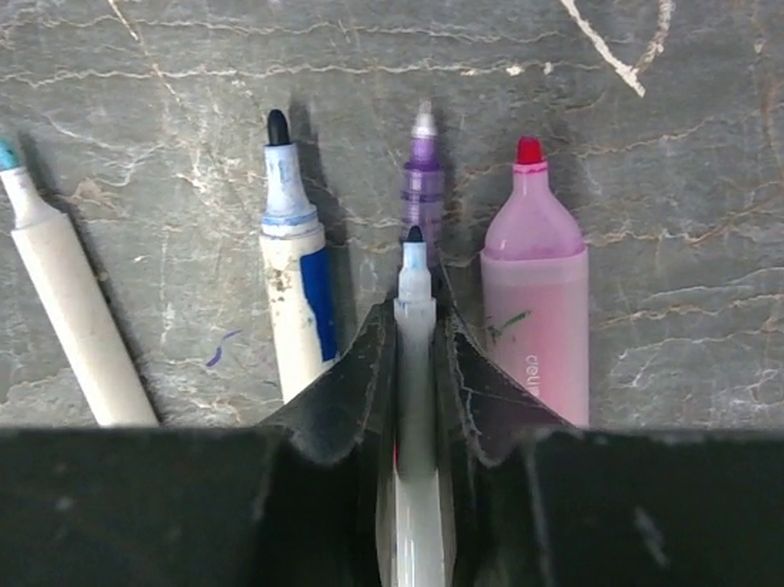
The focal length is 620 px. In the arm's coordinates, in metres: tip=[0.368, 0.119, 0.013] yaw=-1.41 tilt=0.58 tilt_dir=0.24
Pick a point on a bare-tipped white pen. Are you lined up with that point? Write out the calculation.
Bare-tipped white pen: pixel (413, 284)
Where the gripper would land: (418, 316)
Offset right in the picture ≈ 0.000 m
Offset up in the picture ≈ 0.014 m
Picture right, in the arm's axes = (cos(yaw), sin(yaw)) = (cos(-1.41), sin(-1.41)) = (0.160, -0.987)
Picture up, in the arm's axes = (-sin(yaw), cos(yaw)) = (0.987, 0.160)
Move = offset right · picture right + offset up · picture up = 0.000 · (0.160, -0.987) + 0.014 · (0.987, 0.160) = (0.014, 0.002) m
Goal = tip + move = (0.368, 0.119) + (0.014, 0.002) = (0.382, 0.121) m
Distance to move = √(0.014² + 0.002²) = 0.014 m
Lined up (within 0.02 m)? 0.014 < 0.02, so yes
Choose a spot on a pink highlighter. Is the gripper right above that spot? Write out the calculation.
Pink highlighter: pixel (532, 296)
Where the gripper would land: (418, 316)
Offset right in the picture ≈ 0.027 m
Offset up in the picture ≈ 0.009 m
Picture right, in the arm's axes = (cos(yaw), sin(yaw)) = (cos(-1.41), sin(-1.41)) = (0.160, -0.987)
Picture up, in the arm's axes = (-sin(yaw), cos(yaw)) = (0.987, 0.160)
Move = offset right · picture right + offset up · picture up = 0.027 · (0.160, -0.987) + 0.009 · (0.987, 0.160) = (0.013, -0.025) m
Goal = tip + move = (0.368, 0.119) + (0.013, -0.025) = (0.381, 0.094) m
Distance to move = √(0.013² + (-0.025)²) = 0.028 m
Lined up (within 0.02 m)? 0.028 ≥ 0.02, so no
